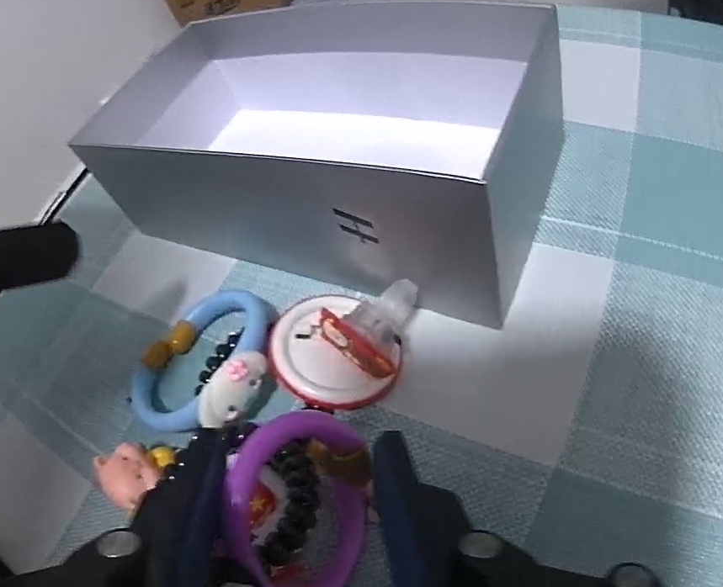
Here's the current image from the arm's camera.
Measure the straight-line distance from the point at (x=625, y=276) to the point at (x=587, y=406). Answer in centimeters. A rough figure will do. Answer in a sentence.
My estimate is 5 cm.
Measure the straight-line distance from the point at (x=240, y=314) to the point at (x=285, y=348). Answer in centimeters. A rough figure will do. Answer in a sentence.
My estimate is 4 cm.
Measure the straight-line distance from the point at (x=185, y=566) to the point at (x=264, y=61). Answer in centimeters. A rough figure will do. Answer in a sentence.
My estimate is 23 cm.
